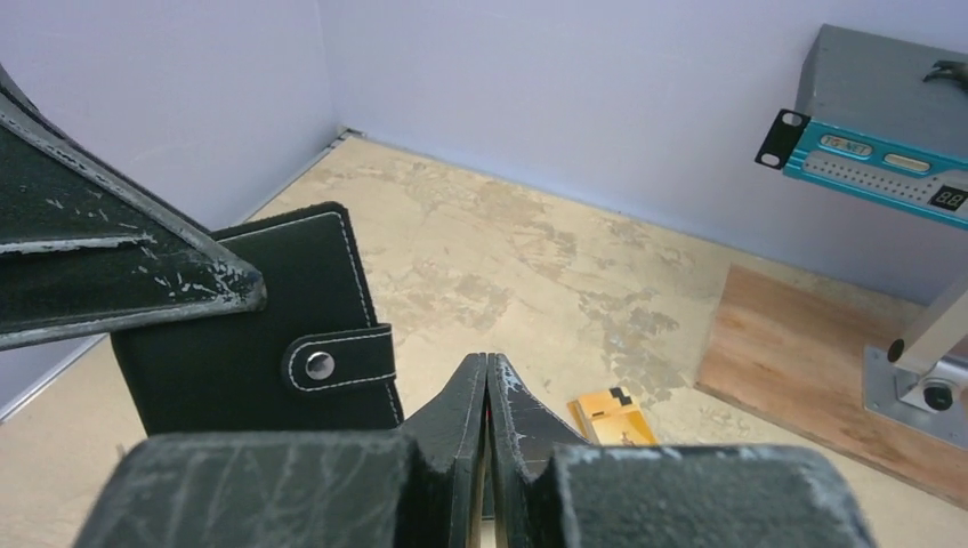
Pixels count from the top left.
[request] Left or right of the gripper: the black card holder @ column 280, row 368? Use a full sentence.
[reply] Aligning the TCP with the black card holder @ column 280, row 368 requires a shift to the left.
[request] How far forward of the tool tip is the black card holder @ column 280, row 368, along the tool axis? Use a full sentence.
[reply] The axial distance from the jaws to the black card holder @ column 280, row 368 is 0.4 in.
